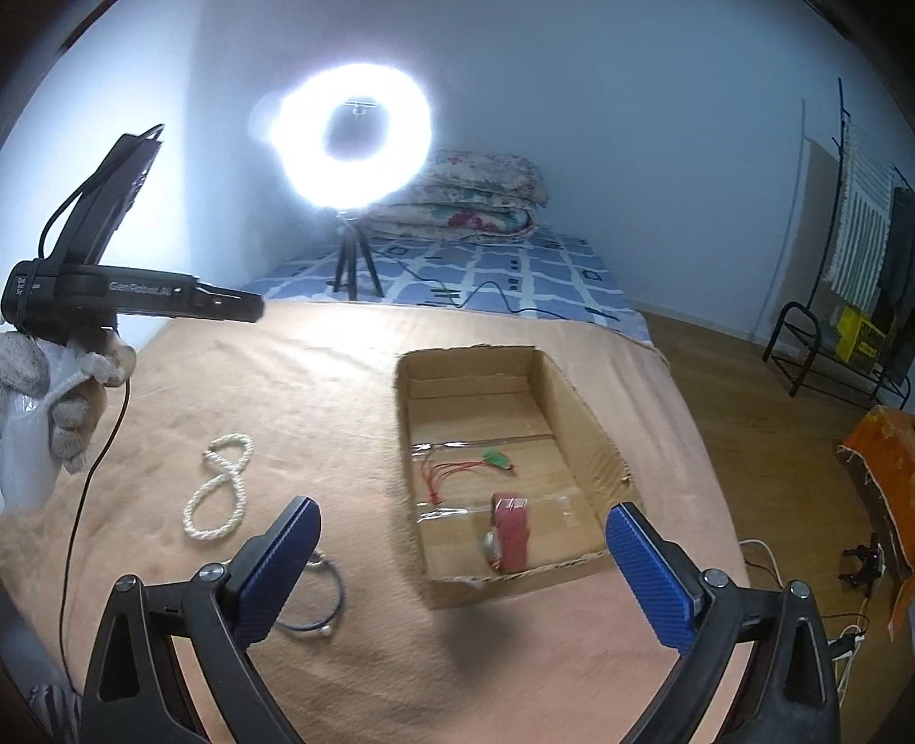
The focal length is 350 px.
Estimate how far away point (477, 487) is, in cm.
31.9
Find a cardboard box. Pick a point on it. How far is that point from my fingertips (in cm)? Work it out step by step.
Where the fingertips would meet: at (462, 495), depth ≈ 12.9 cm
Cardboard box: at (465, 404), depth ≈ 41.2 cm
Forward = object depth - fingertip depth = 41.2 - 12.9 = 28.3 cm
Right of the fingertips ≈ 0.6 cm
Down from the fingertips ≈ -3.0 cm
Distance = √(forward² + right² + down²) = √(28.3² + 0.6² + (-3.0)²) = 28.5 cm
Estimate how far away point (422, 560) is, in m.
0.257
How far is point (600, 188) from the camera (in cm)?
130.7
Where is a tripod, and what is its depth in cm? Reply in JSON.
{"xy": [354, 233], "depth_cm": 60.1}
